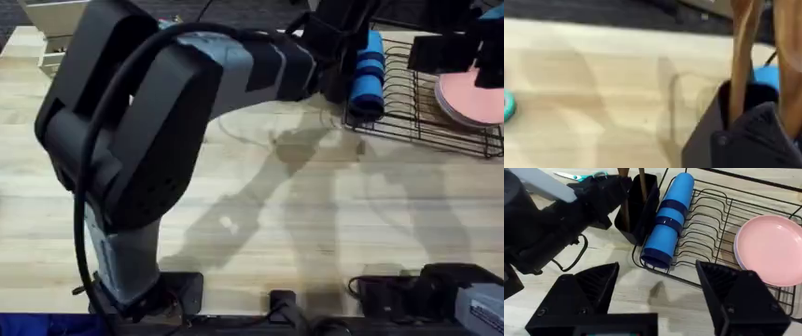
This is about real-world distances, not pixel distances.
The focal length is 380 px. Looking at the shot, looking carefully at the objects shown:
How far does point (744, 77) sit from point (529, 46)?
9.12 inches

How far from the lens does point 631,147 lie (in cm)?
37.0

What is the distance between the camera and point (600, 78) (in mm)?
405

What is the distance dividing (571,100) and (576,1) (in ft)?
4.639

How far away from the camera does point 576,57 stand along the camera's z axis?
0.411 m

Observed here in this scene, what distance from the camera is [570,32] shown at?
42.9 cm

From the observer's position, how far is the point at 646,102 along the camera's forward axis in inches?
16.01

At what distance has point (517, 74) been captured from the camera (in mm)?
378

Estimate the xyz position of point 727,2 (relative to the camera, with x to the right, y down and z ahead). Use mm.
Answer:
(373, -407, 1870)

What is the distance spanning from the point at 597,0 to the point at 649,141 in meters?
1.472

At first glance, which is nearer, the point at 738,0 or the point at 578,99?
the point at 738,0

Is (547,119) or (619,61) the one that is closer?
(547,119)

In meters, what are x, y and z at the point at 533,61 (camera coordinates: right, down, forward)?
(-0.115, -0.022, 0.393)

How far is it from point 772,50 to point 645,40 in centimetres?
18.8

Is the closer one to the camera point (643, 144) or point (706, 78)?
point (643, 144)

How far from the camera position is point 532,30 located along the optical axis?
414mm

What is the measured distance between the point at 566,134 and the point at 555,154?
0.022 metres

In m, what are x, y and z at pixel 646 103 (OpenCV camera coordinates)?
(-0.006, 0.021, 0.406)

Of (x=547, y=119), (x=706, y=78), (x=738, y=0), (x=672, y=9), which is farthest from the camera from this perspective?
(x=672, y=9)

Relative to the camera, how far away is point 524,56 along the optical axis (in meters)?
0.392

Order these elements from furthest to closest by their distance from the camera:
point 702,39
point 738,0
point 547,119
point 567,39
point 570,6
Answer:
point 570,6, point 702,39, point 567,39, point 547,119, point 738,0

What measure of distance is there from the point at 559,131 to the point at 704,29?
1.595 meters

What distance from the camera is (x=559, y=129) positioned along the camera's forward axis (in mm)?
358
